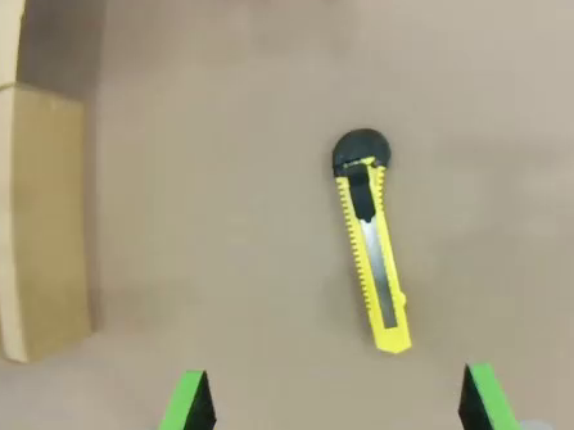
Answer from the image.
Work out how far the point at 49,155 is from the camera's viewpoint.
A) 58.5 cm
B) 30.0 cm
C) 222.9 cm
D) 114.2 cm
B) 30.0 cm
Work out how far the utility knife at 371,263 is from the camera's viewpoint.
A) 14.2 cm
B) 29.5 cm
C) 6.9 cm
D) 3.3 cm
B) 29.5 cm
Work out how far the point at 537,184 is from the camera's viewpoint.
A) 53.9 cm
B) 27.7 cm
B) 27.7 cm
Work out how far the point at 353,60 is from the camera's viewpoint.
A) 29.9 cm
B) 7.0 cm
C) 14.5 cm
A) 29.9 cm
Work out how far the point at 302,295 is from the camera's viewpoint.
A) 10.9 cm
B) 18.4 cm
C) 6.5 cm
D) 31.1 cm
D) 31.1 cm
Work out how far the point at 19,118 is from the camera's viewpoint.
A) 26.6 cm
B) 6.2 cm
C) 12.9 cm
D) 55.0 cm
A) 26.6 cm
